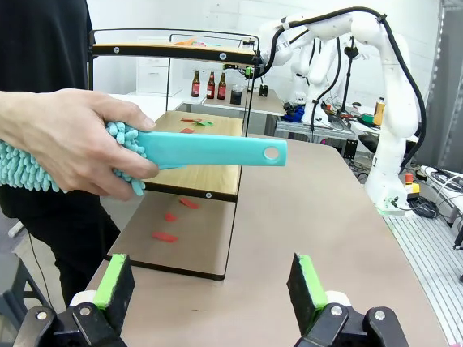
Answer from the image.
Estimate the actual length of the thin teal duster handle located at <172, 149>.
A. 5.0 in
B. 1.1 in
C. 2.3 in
A
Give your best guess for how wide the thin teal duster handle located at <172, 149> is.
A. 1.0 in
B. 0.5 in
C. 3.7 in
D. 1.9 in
A
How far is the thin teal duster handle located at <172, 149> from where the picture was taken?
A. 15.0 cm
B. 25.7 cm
B
